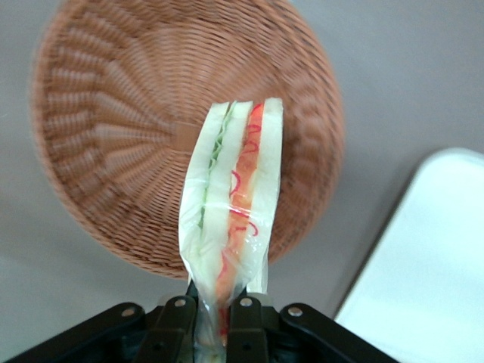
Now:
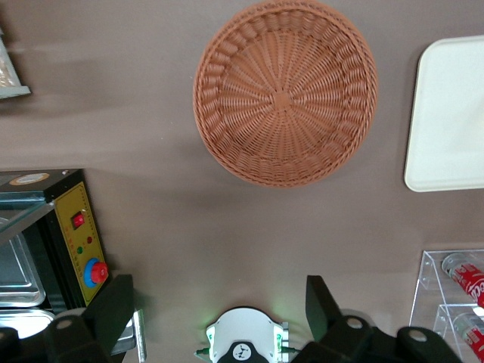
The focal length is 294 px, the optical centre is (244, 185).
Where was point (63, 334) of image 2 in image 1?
on the gripper
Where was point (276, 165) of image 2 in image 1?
[148, 231]
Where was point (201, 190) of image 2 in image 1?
[40, 216]
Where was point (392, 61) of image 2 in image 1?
[377, 149]
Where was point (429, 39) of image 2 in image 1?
[446, 141]
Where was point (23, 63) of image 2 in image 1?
out of view
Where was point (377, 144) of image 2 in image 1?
[313, 259]
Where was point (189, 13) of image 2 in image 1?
out of view
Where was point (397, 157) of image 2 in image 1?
[335, 289]
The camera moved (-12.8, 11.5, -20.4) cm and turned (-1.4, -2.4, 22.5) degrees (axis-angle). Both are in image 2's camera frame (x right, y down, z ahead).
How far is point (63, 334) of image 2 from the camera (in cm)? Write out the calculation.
Match in image 1: it moves with the camera, so can't triangulate
Depth by eye ≈ 9.9 cm
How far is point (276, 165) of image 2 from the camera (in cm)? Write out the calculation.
Match in image 1: (148, 231)
Lens distortion: small
With the camera's turn undone = (148, 231) rotated by (1.4, 2.4, -22.5) degrees = (185, 254)
Parallax in x = 185 - 276 = -91 px
Pixels from centre = 185 - 244 = -59 px
Depth = (focal length · move right - pixels from centre · move ahead) / parallax = (294 · (-12.8) - (-59) · (-20.4)) / (-91) = (-3763.2 - 1203.6) / (-91) = -4966.8 / (-91) = 54.6 cm
